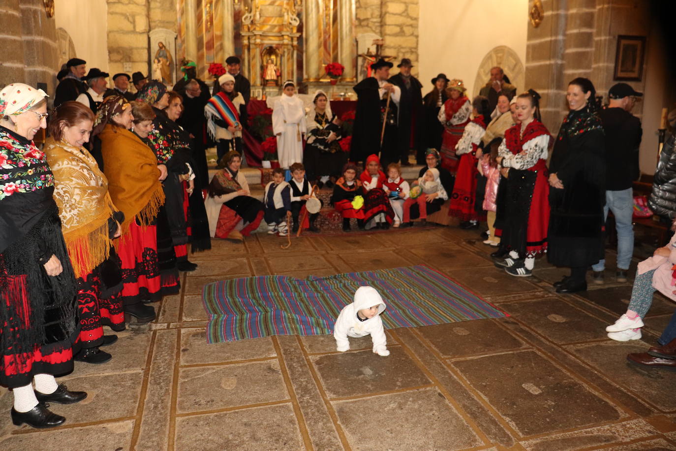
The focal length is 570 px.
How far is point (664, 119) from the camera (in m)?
7.40
